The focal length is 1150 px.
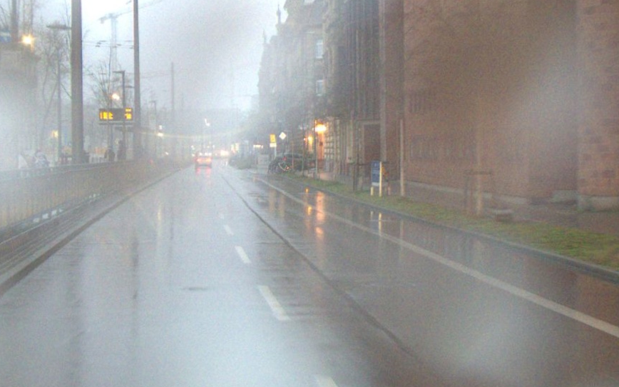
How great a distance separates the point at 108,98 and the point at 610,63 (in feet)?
78.6

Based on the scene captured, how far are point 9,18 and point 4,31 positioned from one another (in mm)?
233

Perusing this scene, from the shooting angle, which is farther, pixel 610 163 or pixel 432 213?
pixel 432 213

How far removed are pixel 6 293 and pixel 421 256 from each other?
15332 mm

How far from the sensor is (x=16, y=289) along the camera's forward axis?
44.0 ft

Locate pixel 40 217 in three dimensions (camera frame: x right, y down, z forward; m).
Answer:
(-4.82, 0.42, 20.29)

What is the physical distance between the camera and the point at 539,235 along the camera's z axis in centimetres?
2395

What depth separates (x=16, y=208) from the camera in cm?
1773

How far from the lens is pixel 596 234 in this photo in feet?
75.1

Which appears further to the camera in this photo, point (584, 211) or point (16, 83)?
point (584, 211)

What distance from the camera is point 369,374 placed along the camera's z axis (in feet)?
28.5

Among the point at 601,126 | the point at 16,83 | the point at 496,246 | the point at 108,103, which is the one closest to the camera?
the point at 16,83

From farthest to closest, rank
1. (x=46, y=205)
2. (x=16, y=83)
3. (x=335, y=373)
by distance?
(x=46, y=205), (x=16, y=83), (x=335, y=373)

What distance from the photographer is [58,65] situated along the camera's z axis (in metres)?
19.3

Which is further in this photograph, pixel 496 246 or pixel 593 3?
pixel 593 3

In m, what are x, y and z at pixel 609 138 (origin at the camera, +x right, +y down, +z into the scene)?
(7.18, -1.29, 28.71)

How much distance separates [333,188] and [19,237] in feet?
128

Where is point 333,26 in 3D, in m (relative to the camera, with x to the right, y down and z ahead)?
(1.55, -10.40, 75.64)

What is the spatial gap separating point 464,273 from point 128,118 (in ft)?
104

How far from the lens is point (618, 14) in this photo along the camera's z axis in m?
28.7

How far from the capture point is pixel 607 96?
25555 millimetres

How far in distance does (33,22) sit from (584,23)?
49.4 feet

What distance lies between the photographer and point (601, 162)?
94.4ft
